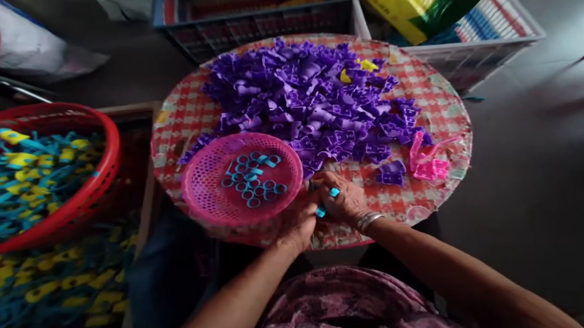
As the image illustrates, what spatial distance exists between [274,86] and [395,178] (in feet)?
1.264

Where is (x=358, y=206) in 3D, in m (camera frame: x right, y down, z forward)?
(0.118, 0.097, 0.404)

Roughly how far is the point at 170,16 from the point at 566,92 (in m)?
2.073

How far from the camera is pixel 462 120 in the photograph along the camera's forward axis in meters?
0.485

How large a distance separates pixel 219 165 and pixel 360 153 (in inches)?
12.51

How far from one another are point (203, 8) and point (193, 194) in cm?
153.0

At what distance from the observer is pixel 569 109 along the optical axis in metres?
1.068

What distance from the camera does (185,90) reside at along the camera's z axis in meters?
0.625

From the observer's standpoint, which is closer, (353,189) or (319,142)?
(353,189)

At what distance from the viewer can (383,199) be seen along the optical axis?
0.464 metres

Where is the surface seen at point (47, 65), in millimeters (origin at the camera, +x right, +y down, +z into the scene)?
(-1172, -639, 1153)

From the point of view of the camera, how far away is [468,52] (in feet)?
2.335

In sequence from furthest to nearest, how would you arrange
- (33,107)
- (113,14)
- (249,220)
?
(113,14) → (33,107) → (249,220)

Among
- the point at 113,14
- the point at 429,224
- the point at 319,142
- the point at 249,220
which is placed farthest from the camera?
the point at 113,14

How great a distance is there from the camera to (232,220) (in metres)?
0.435

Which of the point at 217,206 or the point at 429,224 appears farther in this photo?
the point at 429,224

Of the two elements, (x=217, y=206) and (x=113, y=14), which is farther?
(x=113, y=14)

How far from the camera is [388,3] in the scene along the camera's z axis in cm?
78.3

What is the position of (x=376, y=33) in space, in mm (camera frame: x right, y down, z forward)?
(439, -897, 1022)

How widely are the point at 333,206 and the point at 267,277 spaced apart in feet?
0.528

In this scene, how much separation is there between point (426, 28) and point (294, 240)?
119.6 cm

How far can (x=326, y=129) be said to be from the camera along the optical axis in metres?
0.488

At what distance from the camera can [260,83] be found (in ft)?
1.758
